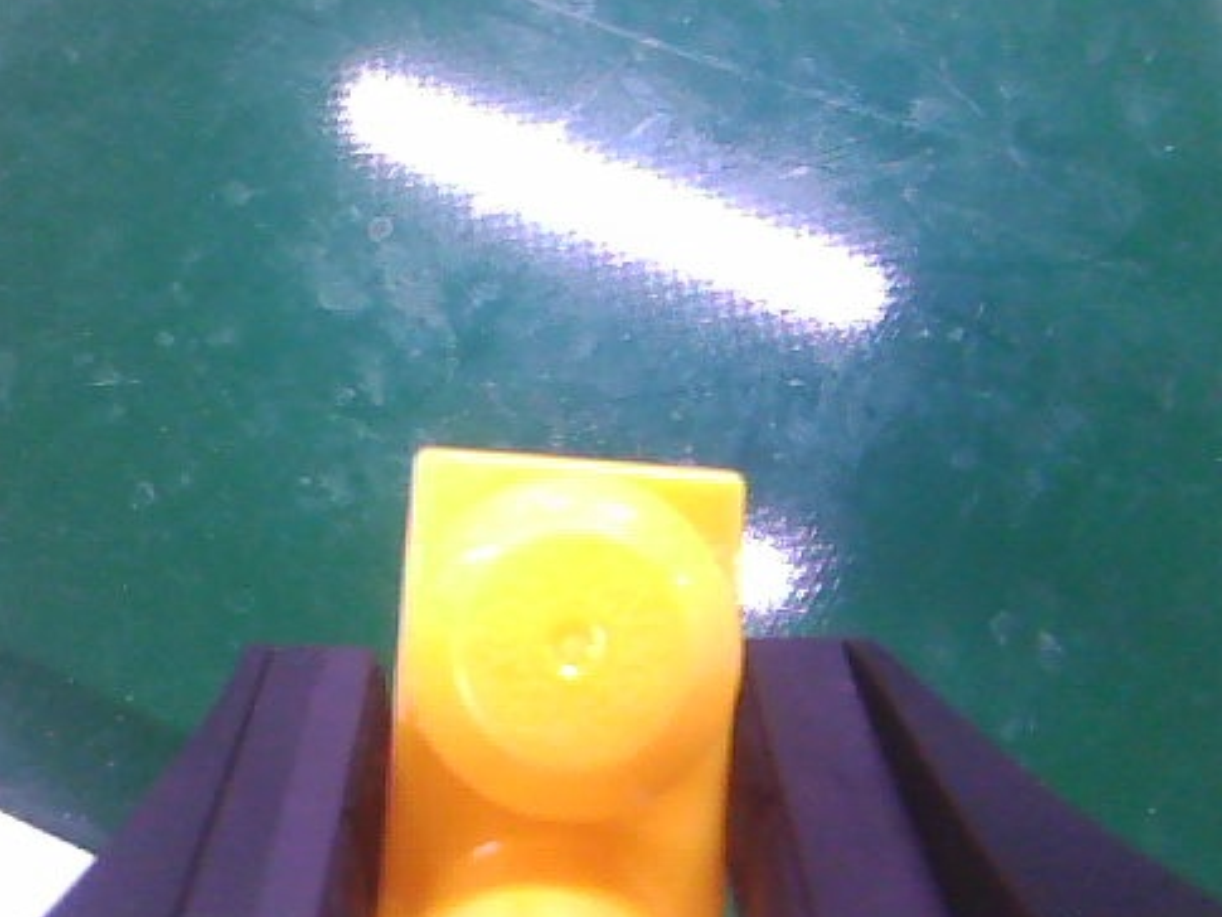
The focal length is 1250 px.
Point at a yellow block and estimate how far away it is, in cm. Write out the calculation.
Location: (570, 620)
Edge pixels: (394, 747), (725, 770)
Span in pixels = sqrt((725 - 394)^2 + (770 - 747)^2) = 332 px
True span: about 2.9 cm
Depth = focal length * true span / span in pixels = 1250 * 2.9 / 332 = 10.9 cm
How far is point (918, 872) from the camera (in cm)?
8.6
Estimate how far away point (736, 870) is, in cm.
10.6
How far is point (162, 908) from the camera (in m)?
0.080
